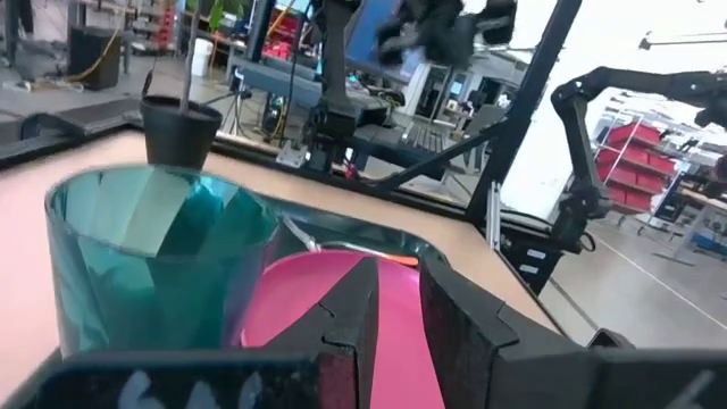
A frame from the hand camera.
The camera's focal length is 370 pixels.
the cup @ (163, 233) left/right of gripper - Left.
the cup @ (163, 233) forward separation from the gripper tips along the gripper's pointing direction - 8.0 centimeters.
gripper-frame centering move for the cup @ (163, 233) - 11.8 centimeters to the left, 2.3 centimeters down.
